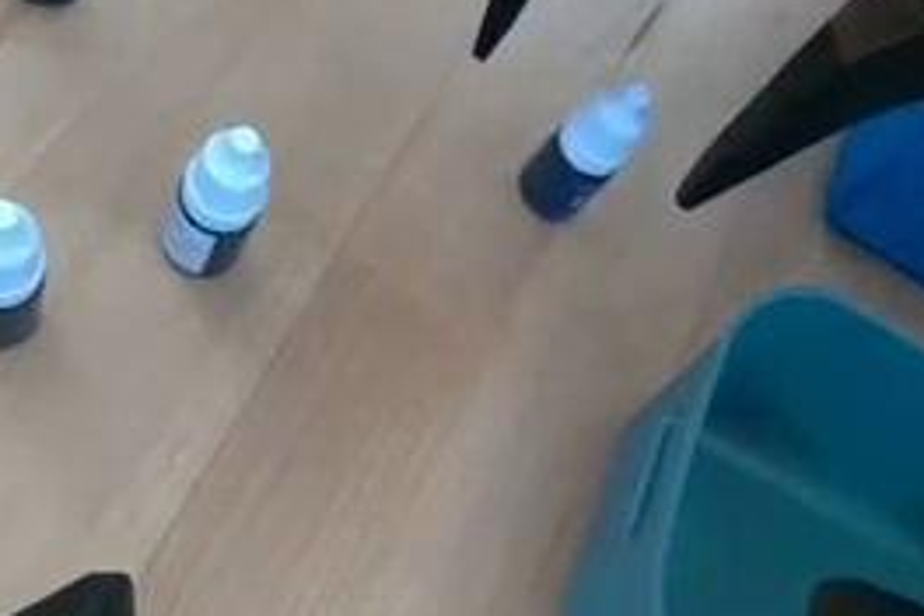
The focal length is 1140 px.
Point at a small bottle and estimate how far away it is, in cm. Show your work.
Location: (586, 148)
Opposite edges: (529, 207), (645, 91)
Apparent size = √((645 - 529)² + (207 - 91)²) = 164 px
Physical size ≈ 4.4 cm
Depth = focal length × physical size / apparent size = 1140 × 4.4 / 164 = 30.6 cm
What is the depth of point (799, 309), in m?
0.256
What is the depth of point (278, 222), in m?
0.282
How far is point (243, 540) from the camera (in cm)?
25.6
